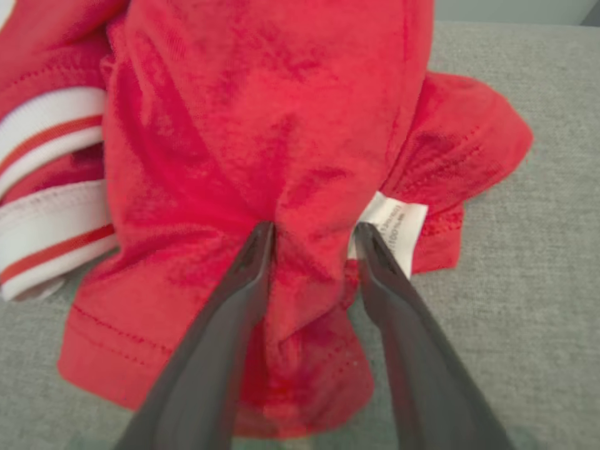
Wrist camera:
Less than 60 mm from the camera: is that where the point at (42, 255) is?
No.
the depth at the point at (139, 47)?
Its depth is about 82 mm.
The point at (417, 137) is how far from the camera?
I'd estimate 83 mm.
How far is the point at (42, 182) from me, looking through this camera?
79 mm from the camera.
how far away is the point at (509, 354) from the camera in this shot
82 mm or so.
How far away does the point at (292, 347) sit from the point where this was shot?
85 mm.
